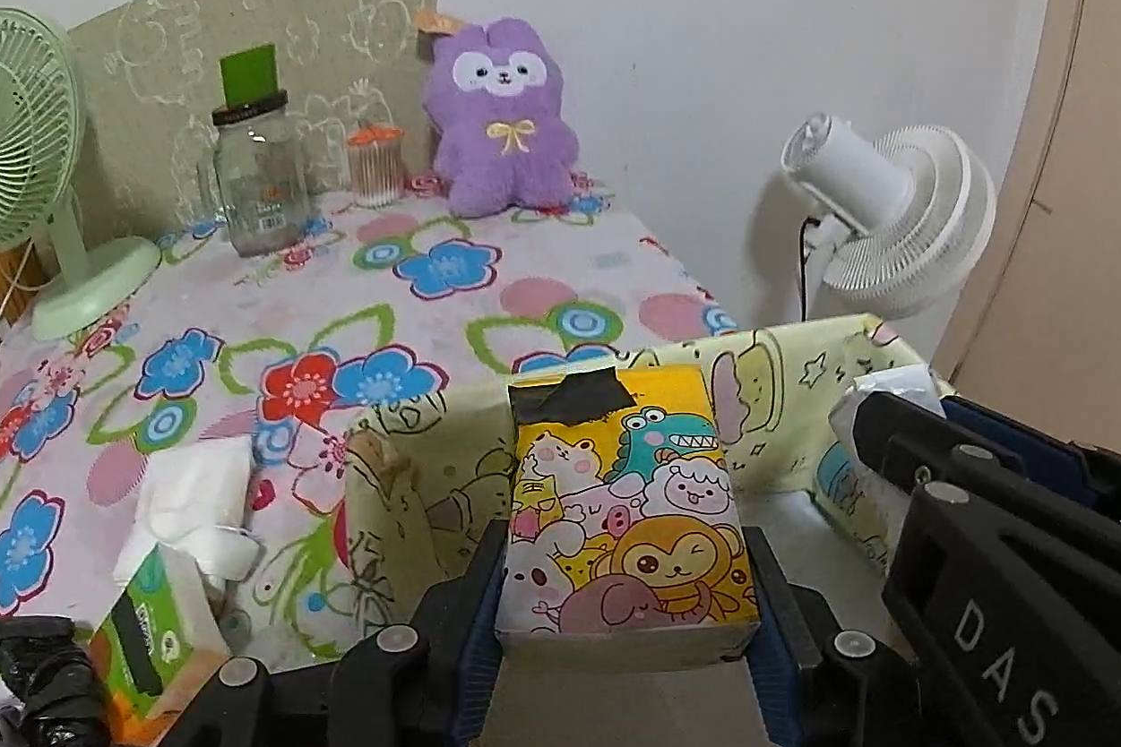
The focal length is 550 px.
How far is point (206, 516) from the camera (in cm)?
18.5
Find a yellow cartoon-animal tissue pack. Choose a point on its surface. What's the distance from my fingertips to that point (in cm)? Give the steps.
Where the fingertips would meet: pixel (619, 537), depth ≈ 13.1 cm
Yellow cartoon-animal tissue pack: pixel (626, 561), depth ≈ 9.9 cm
Forward = object depth - fingertip depth = 9.9 - 13.1 = -3.2 cm
Right of the fingertips ≈ 0.1 cm
Down from the fingertips ≈ -0.4 cm
Distance = √(forward² + right² + down²) = √((-3.2)² + 0.1² + (-0.4)²) = 3.2 cm
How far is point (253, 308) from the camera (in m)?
0.35
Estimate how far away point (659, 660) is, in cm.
9.7
